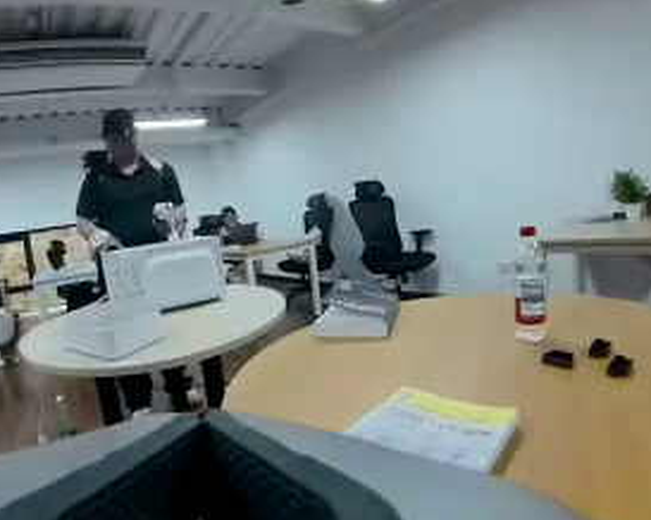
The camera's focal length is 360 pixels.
Q: How much is the distance from the surface at [394, 275] to the surface at [94, 25]? [meters] Leave out the unit.
A: 3.55
Q: What's the range from the camera to the surface at [304, 289]? [meters] Leave out the unit.
A: 4.28
Q: depth from camera for the surface at [325, 65]
[meters] Leave out the unit.
A: 3.81
Q: Say which is nearer to the lens: the surface at [211, 41] or the book near [430, 430].
A: book near [430, 430]
Q: the camera and the surface at [394, 275] less than 1.5 meters apart?
A: no
Q: Of the surface at [265, 368] and the surface at [94, 25], which lies nearer to the camera?
A: surface at [265, 368]
